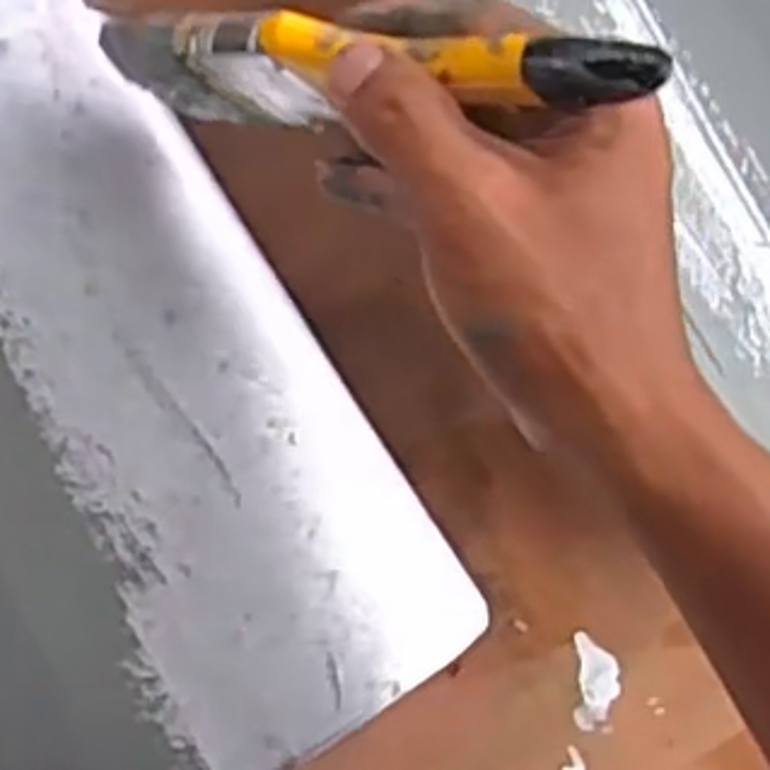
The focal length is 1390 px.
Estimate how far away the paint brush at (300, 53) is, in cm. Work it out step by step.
Opposite edges: (114, 67), (675, 67)
Actual size parallel to the image plane ≈ 15.7 cm
Size in pixels = 675 - 114 = 561 px
Distance = focal length * actual size / size in pixels = 1390 * 15.7 / 561 = 38.9 cm
